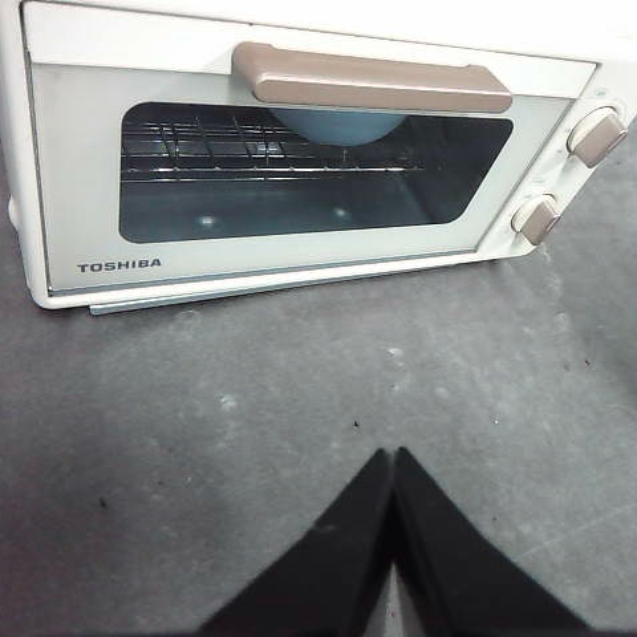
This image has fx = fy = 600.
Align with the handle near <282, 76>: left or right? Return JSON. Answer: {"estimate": "left"}
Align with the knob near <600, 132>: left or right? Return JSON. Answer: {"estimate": "right"}
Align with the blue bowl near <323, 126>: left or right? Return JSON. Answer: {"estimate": "left"}
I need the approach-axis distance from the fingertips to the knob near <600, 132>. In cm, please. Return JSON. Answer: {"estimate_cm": 30.3}
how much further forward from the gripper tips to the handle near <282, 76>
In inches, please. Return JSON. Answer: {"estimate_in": 6.1}
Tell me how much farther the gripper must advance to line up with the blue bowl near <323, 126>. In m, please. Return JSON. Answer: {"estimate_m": 0.222}
